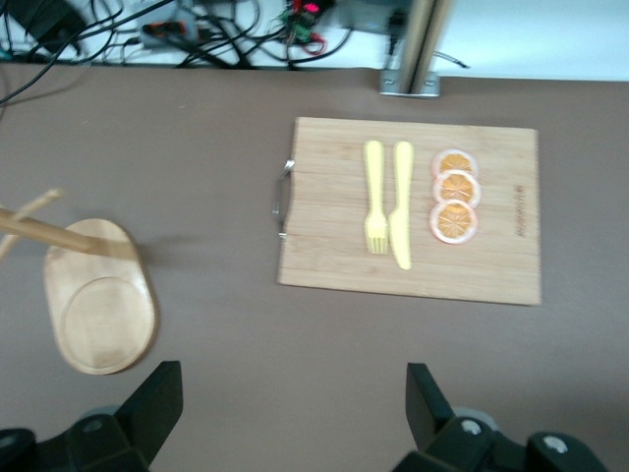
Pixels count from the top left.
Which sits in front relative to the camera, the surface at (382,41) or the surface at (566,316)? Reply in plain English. The nearer one is the surface at (566,316).
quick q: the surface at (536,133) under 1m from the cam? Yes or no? Yes.
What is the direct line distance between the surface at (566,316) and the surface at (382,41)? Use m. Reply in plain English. It comes to 0.466m.
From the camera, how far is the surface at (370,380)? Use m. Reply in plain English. That's 0.478m.
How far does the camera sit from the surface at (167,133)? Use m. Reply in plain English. Depth: 0.573m.
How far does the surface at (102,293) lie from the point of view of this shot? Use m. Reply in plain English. The depth is 0.518m.
